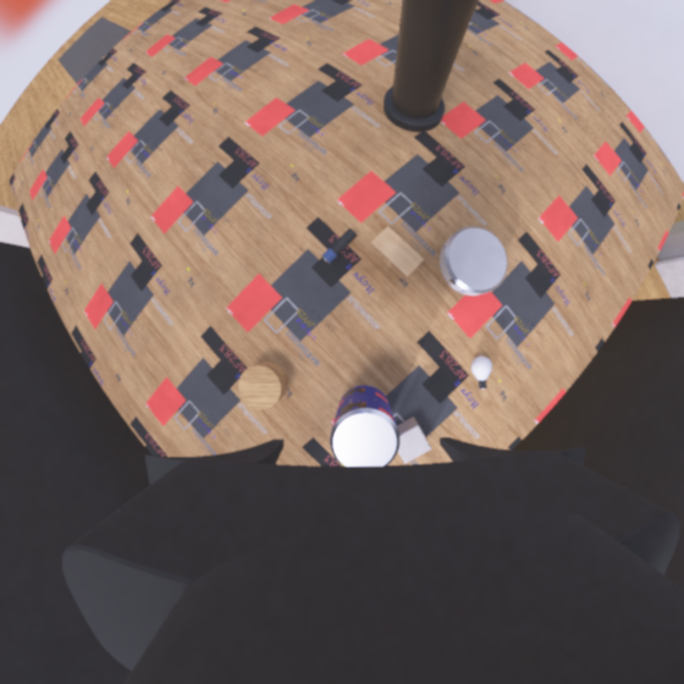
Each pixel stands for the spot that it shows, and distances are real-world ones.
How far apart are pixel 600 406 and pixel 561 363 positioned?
0.468 meters

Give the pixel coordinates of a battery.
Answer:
[338,246]

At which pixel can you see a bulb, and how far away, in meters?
[481, 370], 0.368 meters

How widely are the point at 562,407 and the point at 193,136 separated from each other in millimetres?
1106

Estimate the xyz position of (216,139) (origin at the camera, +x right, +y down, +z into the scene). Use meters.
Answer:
(-0.193, -0.311, 0.398)

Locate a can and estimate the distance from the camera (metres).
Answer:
(364, 429), 0.283 metres

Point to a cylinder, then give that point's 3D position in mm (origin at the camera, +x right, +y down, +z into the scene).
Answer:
[263, 385], at (-94, 52, 370)

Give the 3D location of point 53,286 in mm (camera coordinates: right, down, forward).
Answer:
(-553, -106, 429)

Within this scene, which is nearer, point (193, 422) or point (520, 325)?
point (520, 325)

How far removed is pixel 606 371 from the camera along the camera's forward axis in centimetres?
70.6

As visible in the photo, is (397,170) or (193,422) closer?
(397,170)

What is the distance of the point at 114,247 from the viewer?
0.416 m

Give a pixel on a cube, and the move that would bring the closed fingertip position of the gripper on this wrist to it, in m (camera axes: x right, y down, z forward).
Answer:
(412, 440), offset (0.074, 0.066, 0.207)

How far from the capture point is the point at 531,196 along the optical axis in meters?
0.376

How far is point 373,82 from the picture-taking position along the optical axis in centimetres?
37.9

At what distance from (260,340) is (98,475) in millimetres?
480

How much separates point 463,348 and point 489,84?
442mm

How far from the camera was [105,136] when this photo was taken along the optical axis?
40.9 cm

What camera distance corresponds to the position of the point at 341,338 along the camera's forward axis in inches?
15.84

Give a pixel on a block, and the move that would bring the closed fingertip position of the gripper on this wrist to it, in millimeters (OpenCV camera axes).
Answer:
(396, 253), offset (53, -156, 204)

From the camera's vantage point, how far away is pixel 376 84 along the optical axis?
1.245 ft

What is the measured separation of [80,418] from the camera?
20.93 inches
